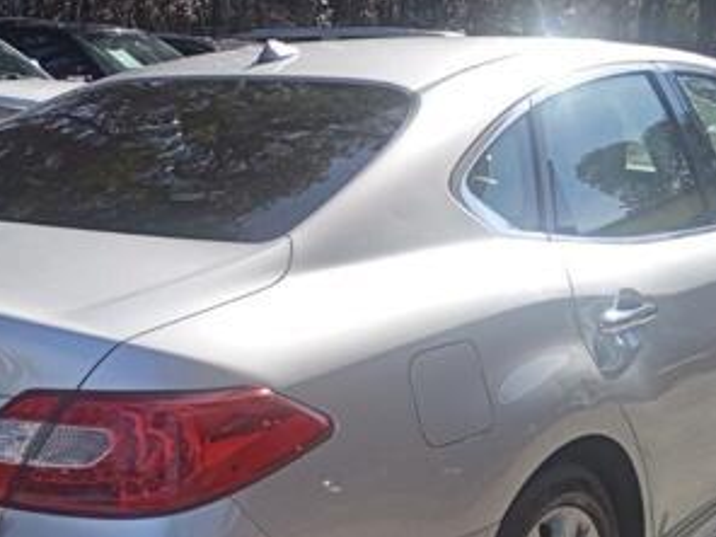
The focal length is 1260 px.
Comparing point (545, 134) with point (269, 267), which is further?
point (545, 134)

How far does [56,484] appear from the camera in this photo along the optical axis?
1.94 metres

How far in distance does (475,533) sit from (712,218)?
60.1 inches

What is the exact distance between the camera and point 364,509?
2.12 m

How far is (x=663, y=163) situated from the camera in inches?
138

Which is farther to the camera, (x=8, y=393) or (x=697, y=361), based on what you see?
(x=697, y=361)

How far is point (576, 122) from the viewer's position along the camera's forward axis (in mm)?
3182

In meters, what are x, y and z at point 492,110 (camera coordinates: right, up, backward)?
(0.30, 0.35, -2.92)

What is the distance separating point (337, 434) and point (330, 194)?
61 centimetres

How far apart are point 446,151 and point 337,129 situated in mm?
250

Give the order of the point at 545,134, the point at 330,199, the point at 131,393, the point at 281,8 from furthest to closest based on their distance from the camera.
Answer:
the point at 281,8 → the point at 545,134 → the point at 330,199 → the point at 131,393

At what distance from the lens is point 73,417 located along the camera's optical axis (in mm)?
1959

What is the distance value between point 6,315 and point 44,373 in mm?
157

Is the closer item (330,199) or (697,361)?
(330,199)

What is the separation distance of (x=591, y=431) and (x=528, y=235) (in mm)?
447

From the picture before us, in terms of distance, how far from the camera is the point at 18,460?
197 cm

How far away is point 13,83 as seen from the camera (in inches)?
350

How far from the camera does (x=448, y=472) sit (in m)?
2.28

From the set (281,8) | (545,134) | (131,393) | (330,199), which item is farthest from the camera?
(281,8)

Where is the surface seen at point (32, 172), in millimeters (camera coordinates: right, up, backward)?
(-763, 225, -2941)

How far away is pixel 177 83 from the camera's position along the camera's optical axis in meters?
3.35

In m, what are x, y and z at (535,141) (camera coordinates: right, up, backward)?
(0.41, 0.29, -3.01)

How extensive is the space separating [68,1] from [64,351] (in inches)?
740
